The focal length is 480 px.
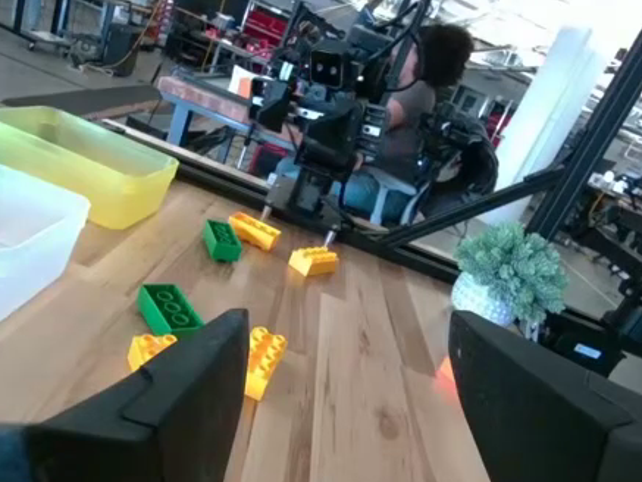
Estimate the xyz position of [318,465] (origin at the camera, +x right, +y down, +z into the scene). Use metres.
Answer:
(-0.002, 0.154, 0.323)

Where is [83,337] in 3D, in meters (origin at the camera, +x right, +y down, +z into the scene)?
(-0.175, 0.071, 0.345)

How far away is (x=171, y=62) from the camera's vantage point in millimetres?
3881

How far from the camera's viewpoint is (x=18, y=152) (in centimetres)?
49.1

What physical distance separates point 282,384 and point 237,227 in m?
0.282

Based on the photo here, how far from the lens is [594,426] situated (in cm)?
6.1

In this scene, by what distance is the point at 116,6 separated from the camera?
3.872m

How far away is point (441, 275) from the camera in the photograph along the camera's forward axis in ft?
2.587

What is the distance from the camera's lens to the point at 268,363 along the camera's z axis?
36.8cm

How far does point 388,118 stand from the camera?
599mm

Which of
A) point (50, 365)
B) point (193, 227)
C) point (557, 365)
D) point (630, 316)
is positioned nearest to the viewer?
point (557, 365)

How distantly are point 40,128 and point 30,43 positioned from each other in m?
4.448

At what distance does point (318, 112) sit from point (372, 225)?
266mm

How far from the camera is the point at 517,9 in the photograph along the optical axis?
371.0 cm

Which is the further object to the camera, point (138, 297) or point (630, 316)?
point (630, 316)

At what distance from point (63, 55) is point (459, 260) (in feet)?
15.010

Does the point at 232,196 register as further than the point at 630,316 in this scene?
No

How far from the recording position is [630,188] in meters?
3.699

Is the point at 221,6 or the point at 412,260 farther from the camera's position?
the point at 221,6

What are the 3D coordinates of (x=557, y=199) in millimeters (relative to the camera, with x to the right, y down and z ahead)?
(336, -59, 678)

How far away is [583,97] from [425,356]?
144.34 inches

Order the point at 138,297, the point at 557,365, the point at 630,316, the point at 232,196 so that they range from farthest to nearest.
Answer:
the point at 630,316
the point at 232,196
the point at 138,297
the point at 557,365

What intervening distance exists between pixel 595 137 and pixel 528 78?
3.555 metres
